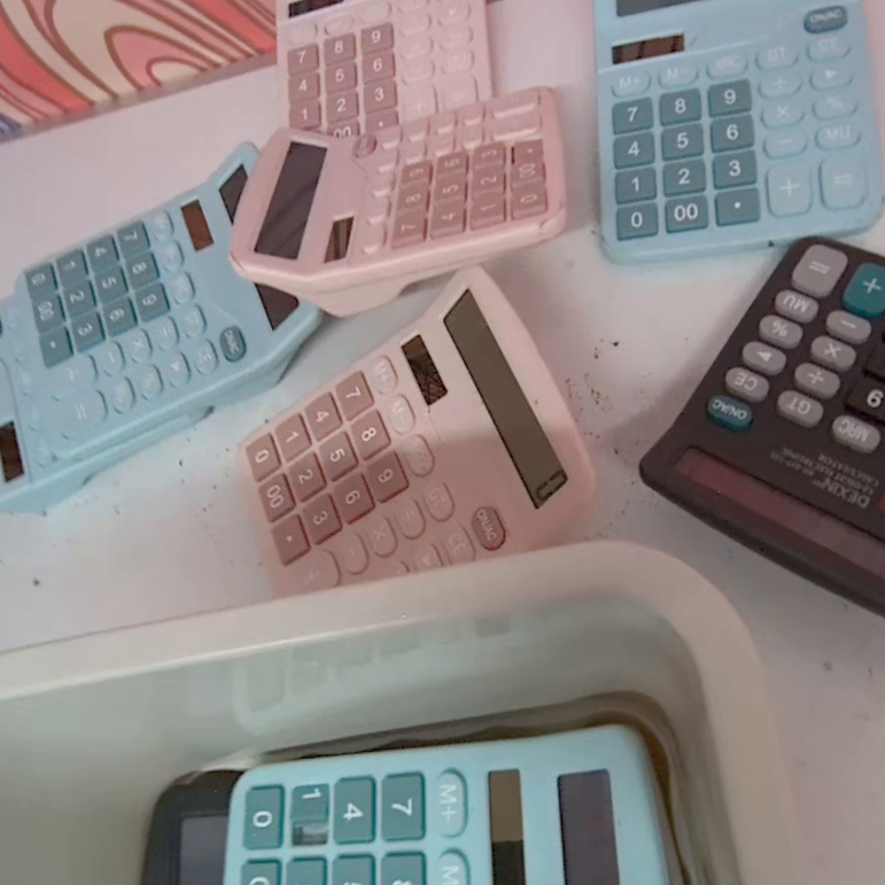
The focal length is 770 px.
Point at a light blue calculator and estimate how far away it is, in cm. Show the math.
Position in the image: (736, 109)
Edge pixels: (600, 92), (872, 67)
Size in the image = √((872 - 600)² + (92 - 67)²) = 273 px
Actual size ≈ 11.9 cm
Distance from the camera = focal length × actual size / size in the image = 770 × 11.9 / 273 = 33.6 cm
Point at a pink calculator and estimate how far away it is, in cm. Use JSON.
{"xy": [422, 464], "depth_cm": 32.4}
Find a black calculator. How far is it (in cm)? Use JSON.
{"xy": [867, 429], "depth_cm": 28.5}
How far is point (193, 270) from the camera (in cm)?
38.7
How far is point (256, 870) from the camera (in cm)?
25.6
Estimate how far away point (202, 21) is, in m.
0.482
